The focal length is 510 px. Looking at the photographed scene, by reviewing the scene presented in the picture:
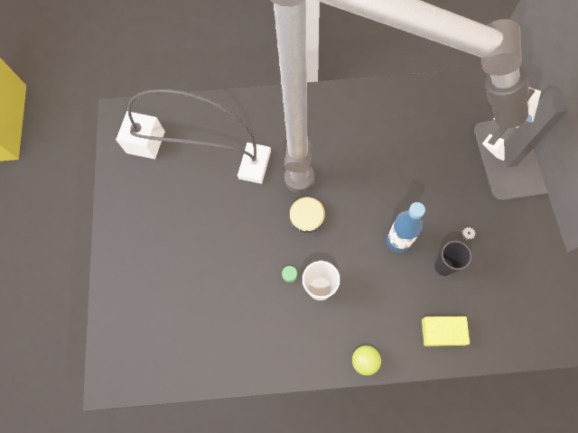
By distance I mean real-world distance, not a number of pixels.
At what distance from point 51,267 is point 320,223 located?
4.851 feet

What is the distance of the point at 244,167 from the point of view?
1.279 metres

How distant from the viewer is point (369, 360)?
1085 millimetres

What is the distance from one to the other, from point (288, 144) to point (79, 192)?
154.4 cm

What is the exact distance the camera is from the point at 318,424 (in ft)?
6.392

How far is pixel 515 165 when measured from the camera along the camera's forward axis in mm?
1259

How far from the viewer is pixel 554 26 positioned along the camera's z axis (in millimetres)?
1015

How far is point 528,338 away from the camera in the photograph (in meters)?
1.139

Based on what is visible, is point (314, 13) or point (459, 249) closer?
point (459, 249)

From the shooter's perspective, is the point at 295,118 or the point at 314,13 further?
the point at 314,13

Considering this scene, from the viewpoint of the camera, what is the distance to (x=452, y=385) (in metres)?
1.970

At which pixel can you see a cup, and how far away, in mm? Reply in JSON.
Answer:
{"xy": [453, 258], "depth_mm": 1179}

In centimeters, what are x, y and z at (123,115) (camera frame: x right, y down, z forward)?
(-44.3, -27.2, 137.2)

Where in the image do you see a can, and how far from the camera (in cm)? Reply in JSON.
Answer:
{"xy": [307, 215], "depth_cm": 122.1}

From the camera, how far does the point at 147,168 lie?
131.8 centimetres

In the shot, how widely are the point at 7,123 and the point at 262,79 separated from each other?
3.810 ft

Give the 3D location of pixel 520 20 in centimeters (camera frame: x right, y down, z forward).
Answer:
(53.2, -45.1, 114.7)

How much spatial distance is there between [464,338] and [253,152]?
0.670m

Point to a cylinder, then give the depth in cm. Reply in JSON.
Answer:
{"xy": [289, 274], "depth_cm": 119.0}
